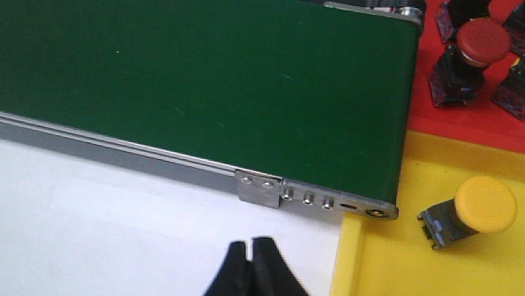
closer_to_gripper the yellow tray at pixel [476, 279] or the yellow button at pixel [484, 202] = The yellow button.
